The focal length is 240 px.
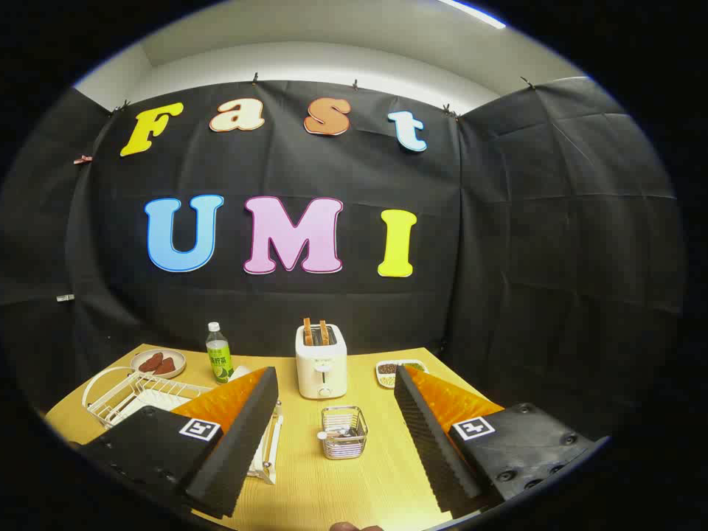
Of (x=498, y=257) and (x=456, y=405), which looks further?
(x=498, y=257)

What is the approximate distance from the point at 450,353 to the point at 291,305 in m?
0.81

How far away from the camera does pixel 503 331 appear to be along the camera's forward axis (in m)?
0.84

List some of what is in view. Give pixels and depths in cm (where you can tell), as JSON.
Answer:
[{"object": "wooden table", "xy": [313, 487]}, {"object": "small wire basket", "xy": [344, 432]}, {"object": "plate", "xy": [179, 366], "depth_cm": 51.2}, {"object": "white wire dish rack", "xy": [117, 391]}, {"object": "green-labelled bottle", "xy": [220, 352], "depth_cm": 48.9}, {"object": "white toaster", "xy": [321, 362], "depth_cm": 48.8}]

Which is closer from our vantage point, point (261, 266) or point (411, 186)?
point (261, 266)

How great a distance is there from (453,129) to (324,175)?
0.81 metres

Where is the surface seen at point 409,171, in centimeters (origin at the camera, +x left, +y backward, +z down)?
(-23.8, -93.1, -45.5)

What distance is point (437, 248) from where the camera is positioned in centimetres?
100.0

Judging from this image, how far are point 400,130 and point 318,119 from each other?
35.8 centimetres

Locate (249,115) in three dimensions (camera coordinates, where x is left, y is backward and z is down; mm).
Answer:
(395, -704, -684)

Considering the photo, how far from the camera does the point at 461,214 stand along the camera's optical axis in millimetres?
1034

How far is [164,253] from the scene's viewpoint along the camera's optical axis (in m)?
0.65

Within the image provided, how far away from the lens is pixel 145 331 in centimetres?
63.6

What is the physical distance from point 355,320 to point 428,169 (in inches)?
31.39

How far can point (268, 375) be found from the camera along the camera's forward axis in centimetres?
12.1

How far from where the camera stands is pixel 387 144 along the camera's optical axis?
35.05 inches

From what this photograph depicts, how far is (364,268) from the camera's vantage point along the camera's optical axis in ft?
2.93

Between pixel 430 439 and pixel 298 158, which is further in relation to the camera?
pixel 298 158
